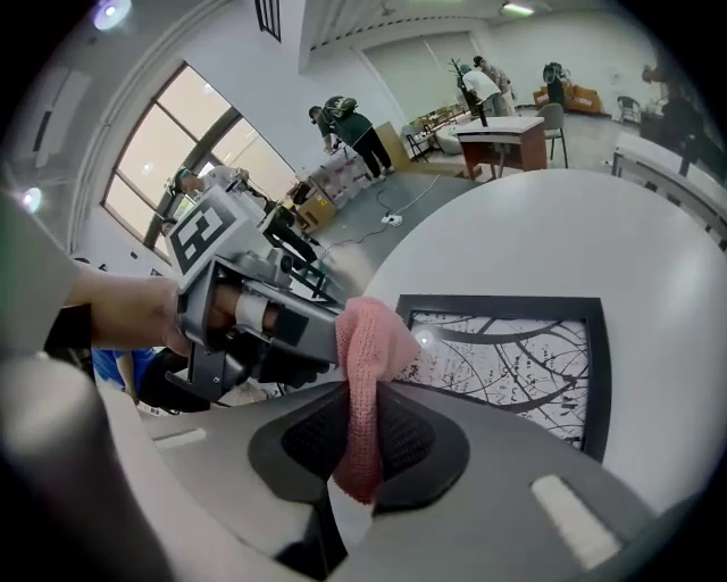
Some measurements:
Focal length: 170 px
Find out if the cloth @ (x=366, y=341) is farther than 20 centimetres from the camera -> no
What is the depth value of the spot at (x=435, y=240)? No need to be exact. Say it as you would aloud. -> nineteen centimetres
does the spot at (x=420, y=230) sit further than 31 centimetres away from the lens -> no
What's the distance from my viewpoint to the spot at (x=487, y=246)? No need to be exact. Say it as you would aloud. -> fifteen centimetres
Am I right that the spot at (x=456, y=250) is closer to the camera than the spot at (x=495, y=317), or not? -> no
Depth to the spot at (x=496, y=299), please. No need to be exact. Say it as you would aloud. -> ten centimetres
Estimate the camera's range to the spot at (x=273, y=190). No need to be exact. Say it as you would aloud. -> two hundred eighty-five centimetres
